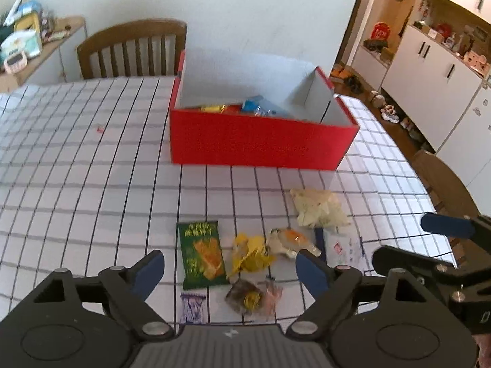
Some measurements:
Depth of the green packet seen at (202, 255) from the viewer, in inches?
Approx. 11.4 in
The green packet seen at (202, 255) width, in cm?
Approx. 4.7 cm
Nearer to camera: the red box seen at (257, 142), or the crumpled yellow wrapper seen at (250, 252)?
The crumpled yellow wrapper
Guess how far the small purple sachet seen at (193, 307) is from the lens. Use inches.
Approx. 10.3 in
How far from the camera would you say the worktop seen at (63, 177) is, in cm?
Approx. 34.1 cm
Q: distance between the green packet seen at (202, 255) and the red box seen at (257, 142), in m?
Approx. 0.171 m
